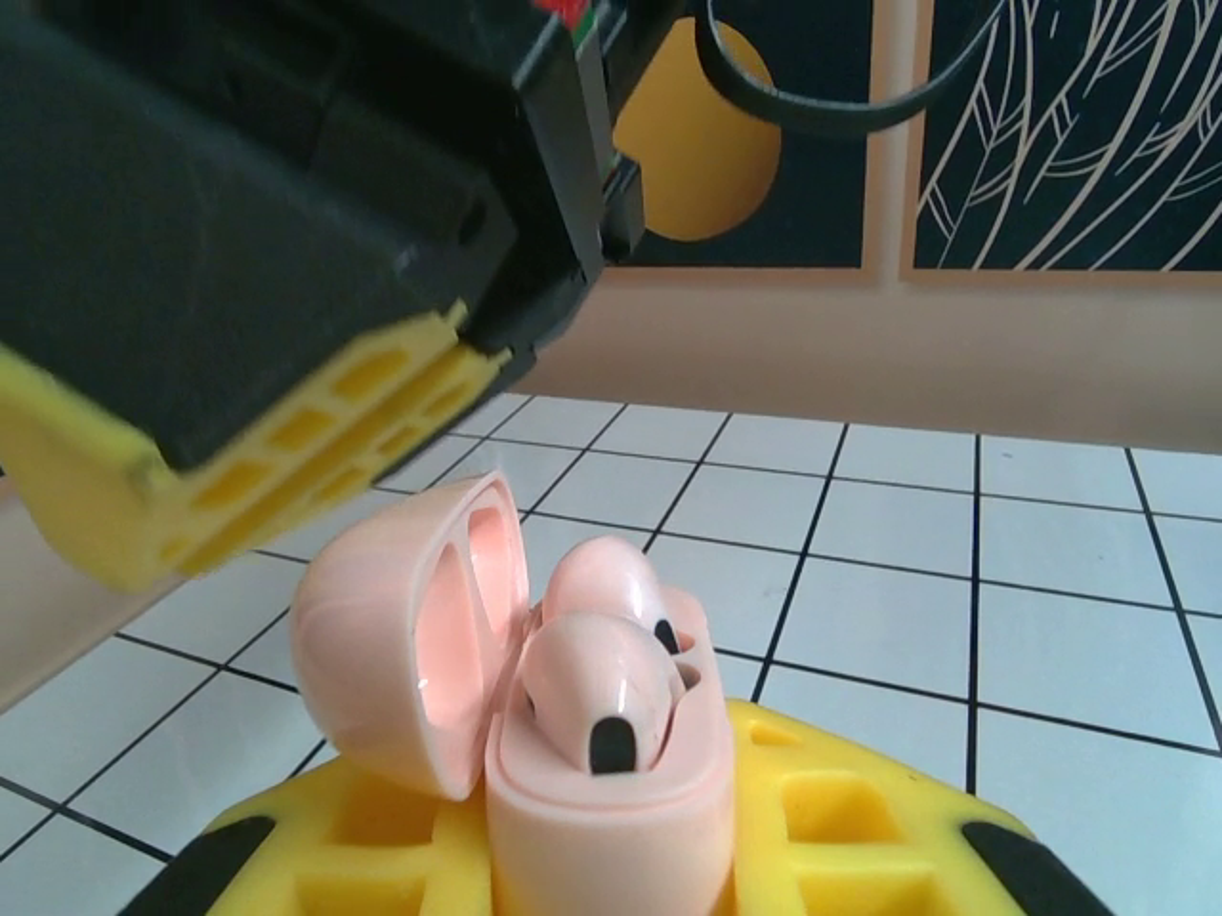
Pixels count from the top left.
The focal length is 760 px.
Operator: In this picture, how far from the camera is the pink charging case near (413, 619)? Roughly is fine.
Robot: 0.06 metres
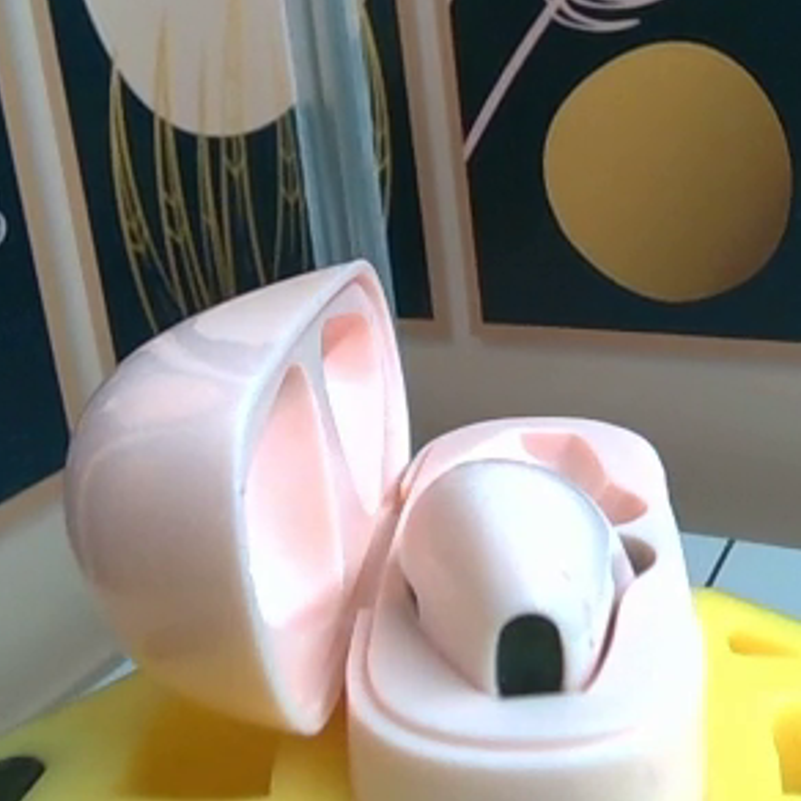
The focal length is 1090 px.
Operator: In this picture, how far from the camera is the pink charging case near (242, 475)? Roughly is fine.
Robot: 0.06 metres
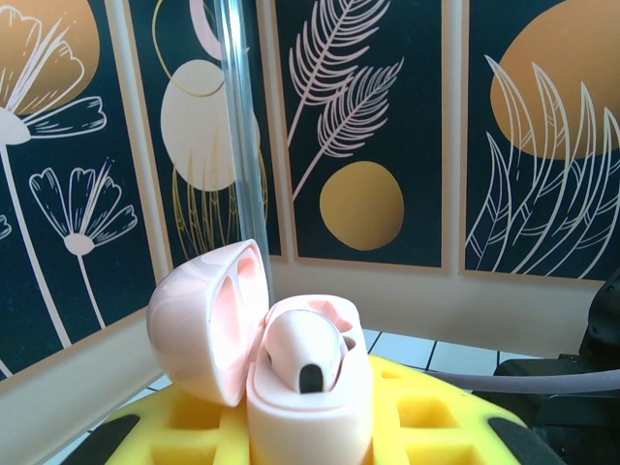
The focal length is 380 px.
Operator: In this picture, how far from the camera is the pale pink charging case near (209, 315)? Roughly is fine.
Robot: 0.06 metres
